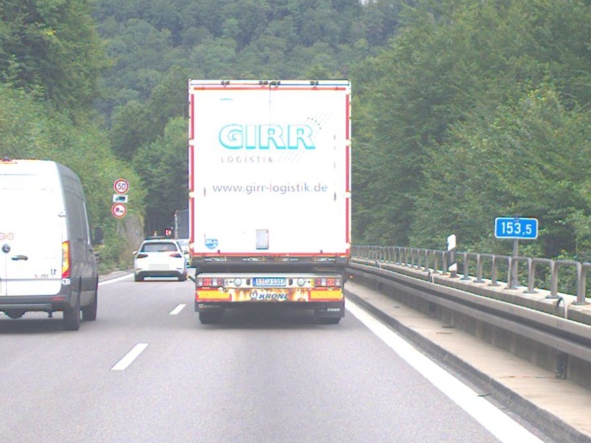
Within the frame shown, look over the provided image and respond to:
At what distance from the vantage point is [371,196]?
35173 millimetres

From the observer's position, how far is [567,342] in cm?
2193

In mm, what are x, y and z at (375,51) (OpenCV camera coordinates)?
(1227, -2585, 35029)

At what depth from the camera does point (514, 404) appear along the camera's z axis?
20.0 m

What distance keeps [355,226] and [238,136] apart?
2264 mm

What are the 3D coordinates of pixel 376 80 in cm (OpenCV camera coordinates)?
(123, -215, 3504)

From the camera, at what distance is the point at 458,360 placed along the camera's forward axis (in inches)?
1049

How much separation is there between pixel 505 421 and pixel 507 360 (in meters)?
6.01

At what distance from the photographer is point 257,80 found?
35045 mm

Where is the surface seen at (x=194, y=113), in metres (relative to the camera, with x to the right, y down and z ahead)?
(-1.53, -1.62, 34.56)

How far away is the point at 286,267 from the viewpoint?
128 feet

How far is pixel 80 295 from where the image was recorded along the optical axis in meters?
33.0

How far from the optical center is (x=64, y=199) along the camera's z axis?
110 ft

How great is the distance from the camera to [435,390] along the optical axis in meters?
21.9

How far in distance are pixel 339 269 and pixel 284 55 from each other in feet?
11.1
